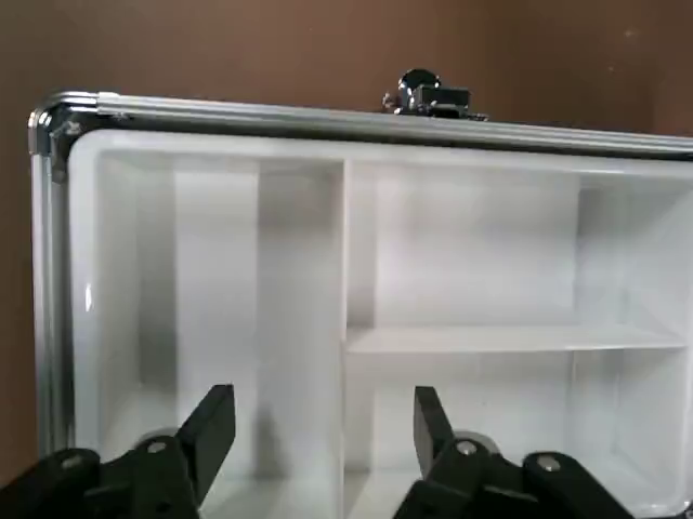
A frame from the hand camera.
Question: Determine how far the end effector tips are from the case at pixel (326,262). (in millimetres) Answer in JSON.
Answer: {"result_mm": 55}

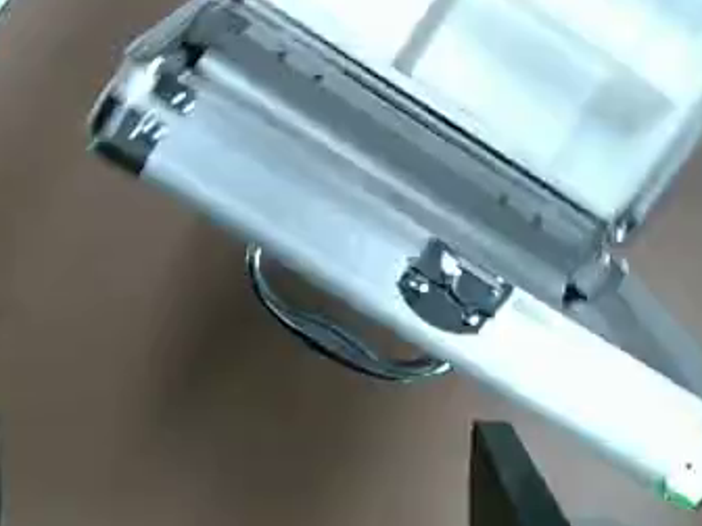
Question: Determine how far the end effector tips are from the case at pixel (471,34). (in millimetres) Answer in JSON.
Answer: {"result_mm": 323}

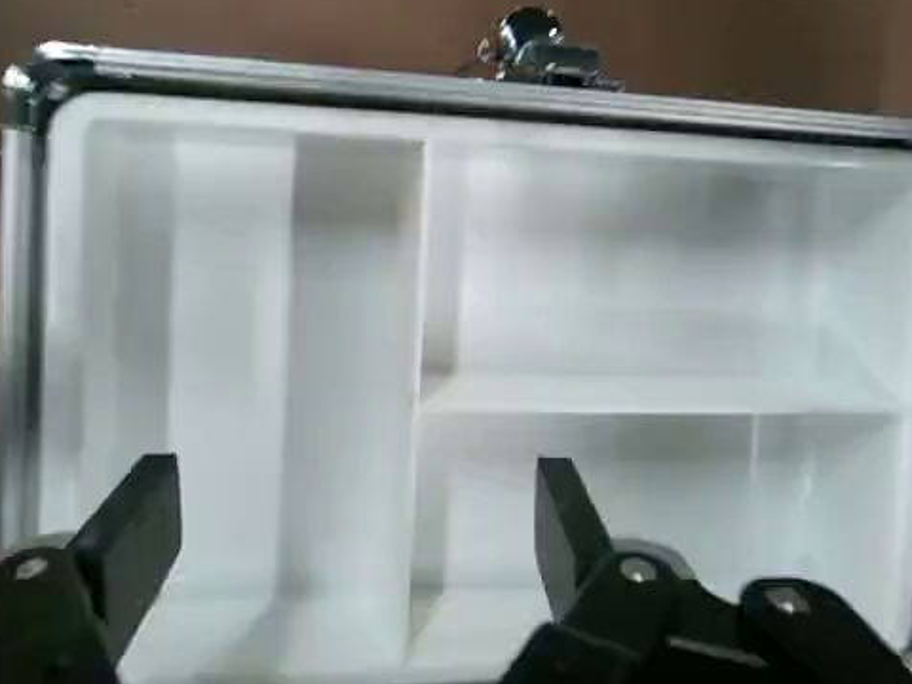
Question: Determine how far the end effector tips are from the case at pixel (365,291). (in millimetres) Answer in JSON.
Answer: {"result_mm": 65}

